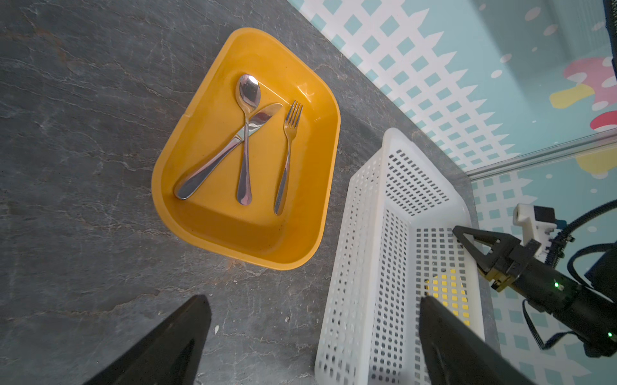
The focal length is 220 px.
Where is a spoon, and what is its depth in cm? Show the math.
Pixel: (247, 90)
Edge pixels: (247, 74), (247, 204)
Size in pixels = 204 - 74 = 130 px
Real size ≈ 16.0 cm
Distance from the camera = focal length * real size / size in pixels = 220 * 16.0 / 130 = 27.1 cm
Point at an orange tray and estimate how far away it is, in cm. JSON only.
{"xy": [241, 231], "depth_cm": 24.8}
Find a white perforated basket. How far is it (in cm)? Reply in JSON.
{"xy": [401, 260], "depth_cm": 42.0}
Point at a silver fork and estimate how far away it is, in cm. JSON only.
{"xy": [290, 126], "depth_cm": 33.3}
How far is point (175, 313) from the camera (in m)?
0.079
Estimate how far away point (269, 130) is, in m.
0.310
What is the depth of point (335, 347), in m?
0.242
